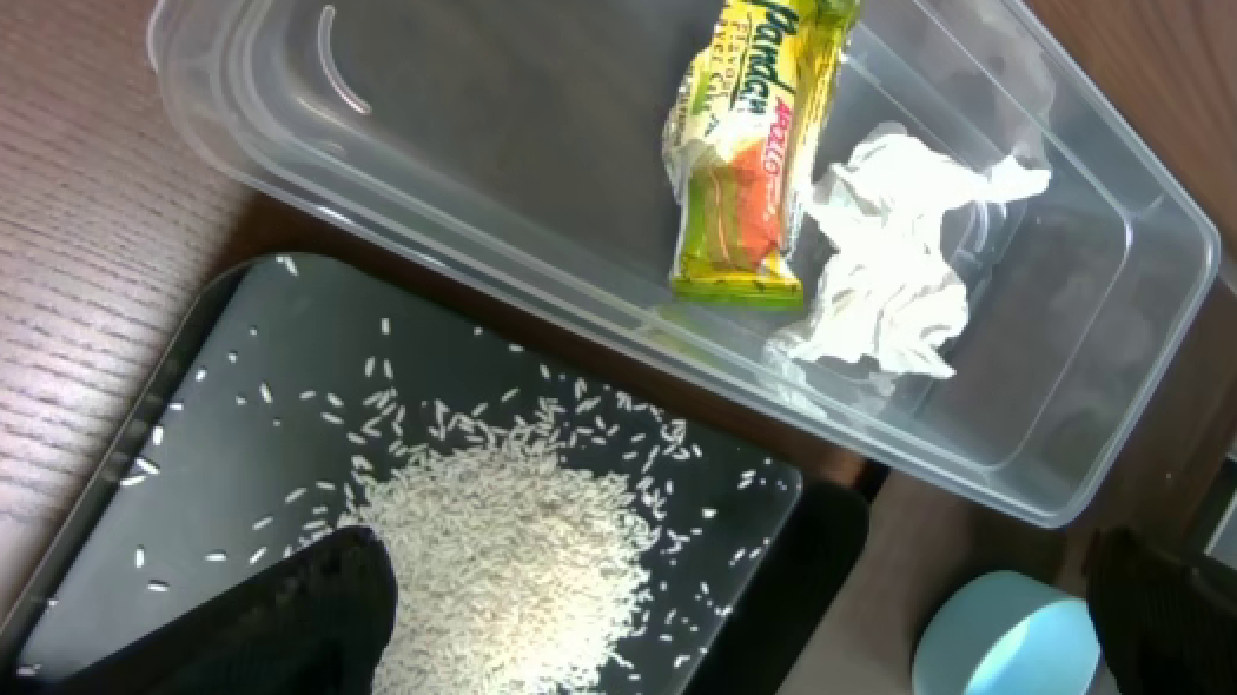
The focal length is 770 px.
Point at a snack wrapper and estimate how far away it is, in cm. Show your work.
Position in the image: (752, 107)
Edge pixels: (673, 111), (816, 140)
Size in pixels = sqrt((816 - 673)**2 + (140 - 111)**2) = 146 px
Real size ~ 5.1 cm
Distance = focal length * real size / size in pixels = 770 * 5.1 / 146 = 26.9 cm
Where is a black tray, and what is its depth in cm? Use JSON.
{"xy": [281, 331], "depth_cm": 23.7}
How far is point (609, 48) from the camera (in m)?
0.265
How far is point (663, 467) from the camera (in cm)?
32.2
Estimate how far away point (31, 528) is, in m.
0.223
